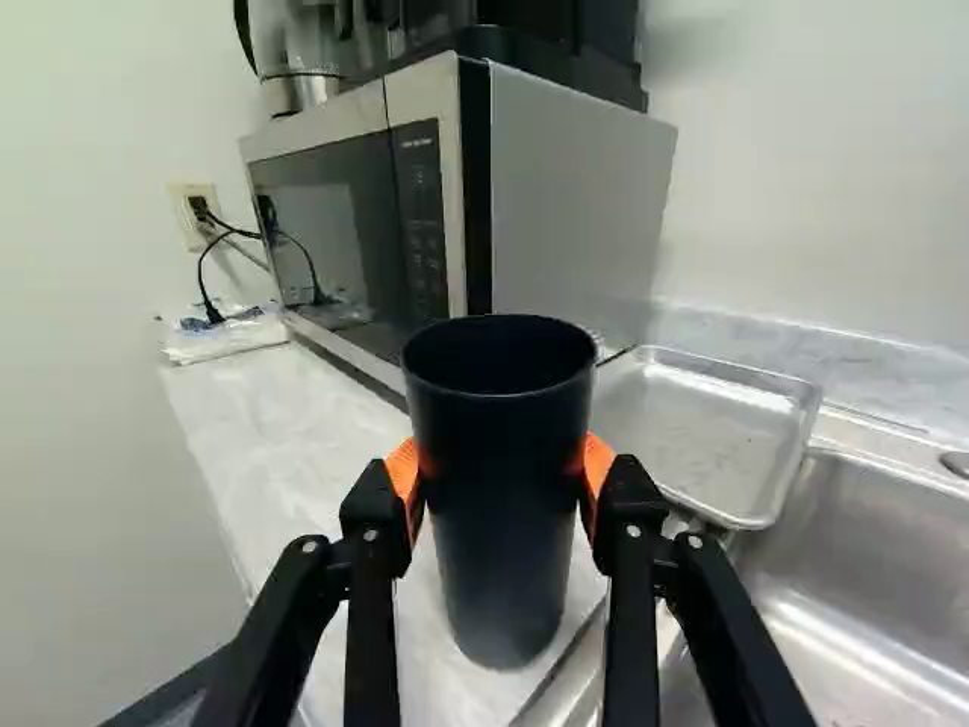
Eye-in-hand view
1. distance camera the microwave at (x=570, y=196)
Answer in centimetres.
It's about 34.2 cm away.
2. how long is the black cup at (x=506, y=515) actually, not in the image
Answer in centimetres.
It comes to about 17.7 cm.
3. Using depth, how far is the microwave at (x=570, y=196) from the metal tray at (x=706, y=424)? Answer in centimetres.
Roughly 30.4 cm.
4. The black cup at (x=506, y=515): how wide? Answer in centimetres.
Something like 6.2 cm.
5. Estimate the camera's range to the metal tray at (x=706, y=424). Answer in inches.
It's about 17.0 in away.
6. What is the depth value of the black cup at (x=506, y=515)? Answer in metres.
I'd estimate 0.133 m.
